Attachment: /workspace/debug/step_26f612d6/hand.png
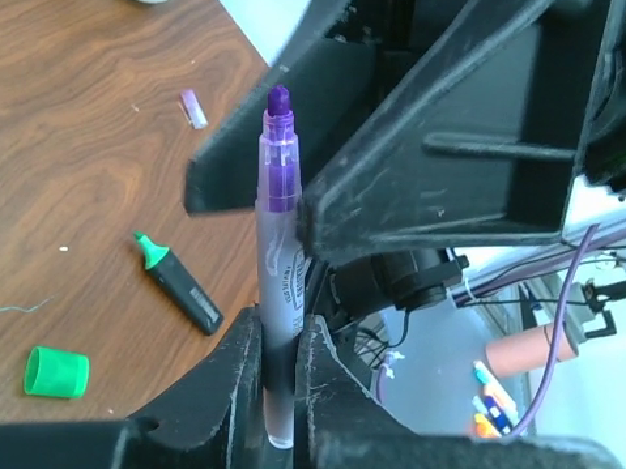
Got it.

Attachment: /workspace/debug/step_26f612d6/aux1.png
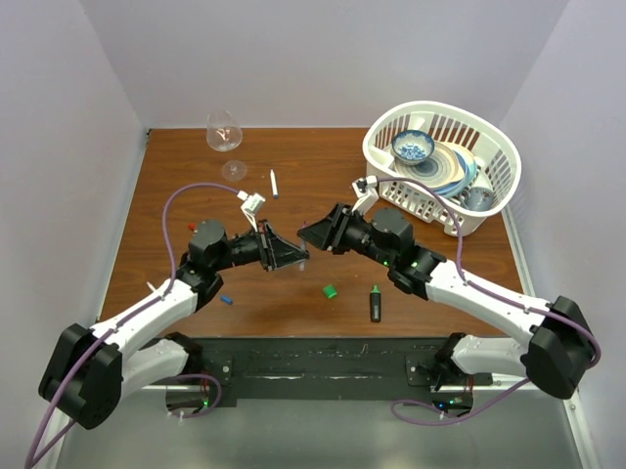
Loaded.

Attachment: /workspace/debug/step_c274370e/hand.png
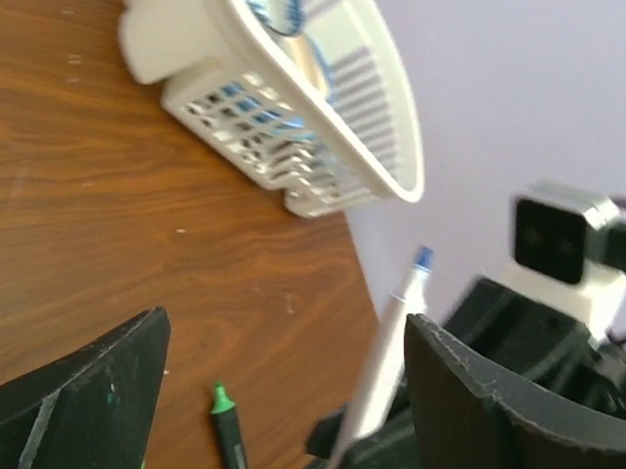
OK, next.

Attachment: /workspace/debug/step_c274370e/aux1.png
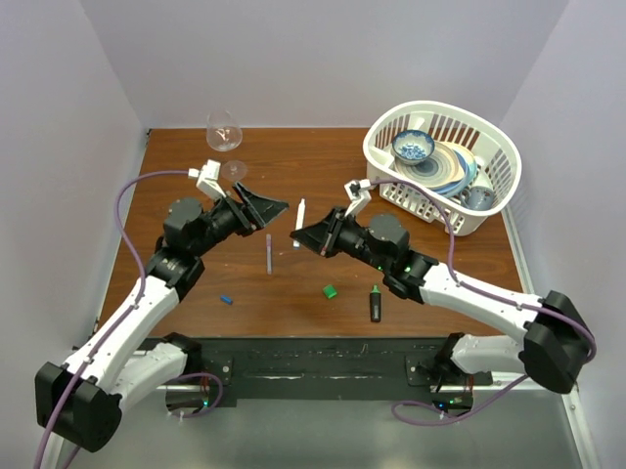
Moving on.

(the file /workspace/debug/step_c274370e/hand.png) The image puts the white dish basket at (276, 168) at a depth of 23.9 in.
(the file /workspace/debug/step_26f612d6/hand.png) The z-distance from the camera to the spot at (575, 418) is 94.3 in.
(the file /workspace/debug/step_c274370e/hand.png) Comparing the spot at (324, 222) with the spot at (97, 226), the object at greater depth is the spot at (324, 222).
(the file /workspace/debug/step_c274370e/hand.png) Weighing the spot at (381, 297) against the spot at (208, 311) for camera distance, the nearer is the spot at (208, 311).
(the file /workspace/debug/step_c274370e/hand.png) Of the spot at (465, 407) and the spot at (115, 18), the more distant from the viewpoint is the spot at (115, 18).
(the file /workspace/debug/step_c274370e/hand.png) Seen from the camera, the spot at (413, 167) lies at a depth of 26.8 in.
